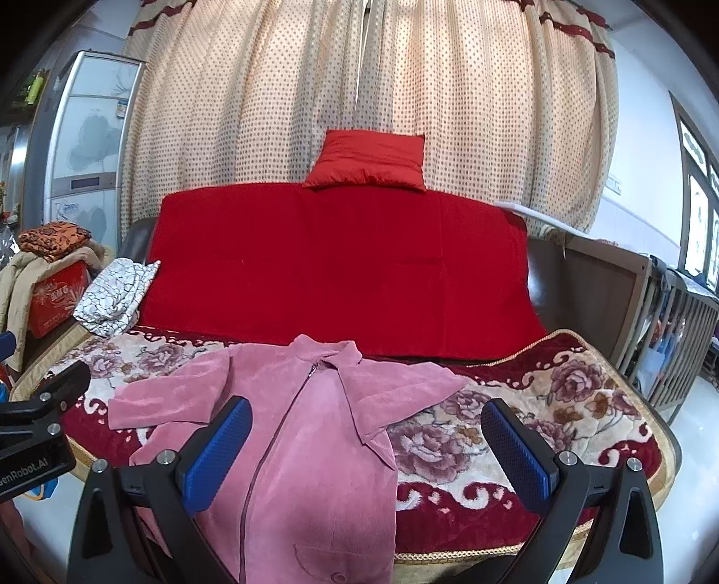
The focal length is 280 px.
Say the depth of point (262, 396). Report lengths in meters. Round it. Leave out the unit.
0.48
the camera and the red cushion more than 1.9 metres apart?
Nope
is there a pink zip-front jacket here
Yep
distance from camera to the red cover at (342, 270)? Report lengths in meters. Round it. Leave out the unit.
0.78
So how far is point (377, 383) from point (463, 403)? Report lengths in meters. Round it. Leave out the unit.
0.19
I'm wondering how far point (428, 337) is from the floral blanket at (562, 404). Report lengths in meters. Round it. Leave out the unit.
0.39
